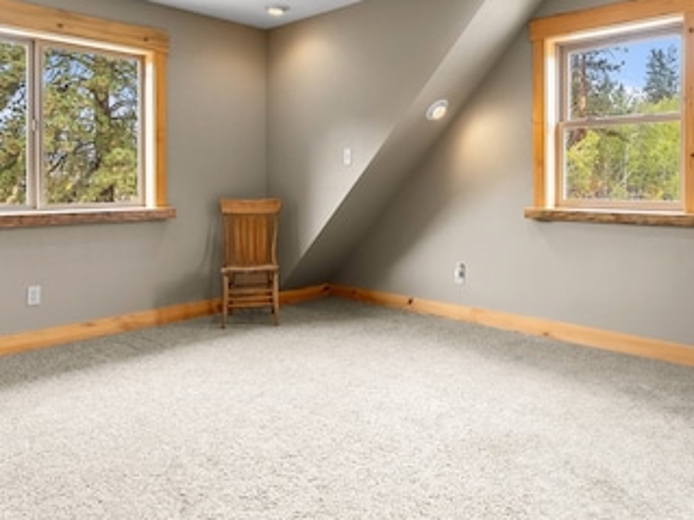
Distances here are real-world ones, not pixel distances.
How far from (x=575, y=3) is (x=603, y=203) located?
1293 millimetres

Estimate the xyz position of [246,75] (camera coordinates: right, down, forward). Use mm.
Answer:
(-806, -1530, 4974)

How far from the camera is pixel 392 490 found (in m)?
2.16

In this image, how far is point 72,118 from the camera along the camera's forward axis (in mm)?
4210

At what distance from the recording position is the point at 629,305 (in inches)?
143

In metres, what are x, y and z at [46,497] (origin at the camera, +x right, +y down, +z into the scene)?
(-0.98, 0.77, 2.18)

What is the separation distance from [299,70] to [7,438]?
3.25 meters

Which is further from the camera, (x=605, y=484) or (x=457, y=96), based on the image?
(x=457, y=96)

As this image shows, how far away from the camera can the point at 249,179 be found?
16.7 feet

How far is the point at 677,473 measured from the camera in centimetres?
221

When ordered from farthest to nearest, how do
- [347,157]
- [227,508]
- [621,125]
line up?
[347,157] > [621,125] > [227,508]

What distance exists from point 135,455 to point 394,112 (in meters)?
2.61

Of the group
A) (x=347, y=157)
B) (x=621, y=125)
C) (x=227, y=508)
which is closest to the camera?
(x=227, y=508)

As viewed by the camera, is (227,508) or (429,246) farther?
(429,246)

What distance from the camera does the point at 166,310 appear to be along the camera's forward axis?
4.63 m

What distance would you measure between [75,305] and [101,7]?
1.98 m

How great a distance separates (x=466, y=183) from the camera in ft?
14.6

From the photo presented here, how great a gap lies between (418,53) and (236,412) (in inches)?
96.6

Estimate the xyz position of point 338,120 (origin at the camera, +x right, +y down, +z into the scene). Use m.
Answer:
(-0.05, -1.05, 4.52)

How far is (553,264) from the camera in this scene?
13.1 feet

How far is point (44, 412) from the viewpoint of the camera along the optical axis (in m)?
2.94

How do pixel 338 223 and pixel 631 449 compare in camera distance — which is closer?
pixel 631 449

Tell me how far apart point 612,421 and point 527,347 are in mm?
1184
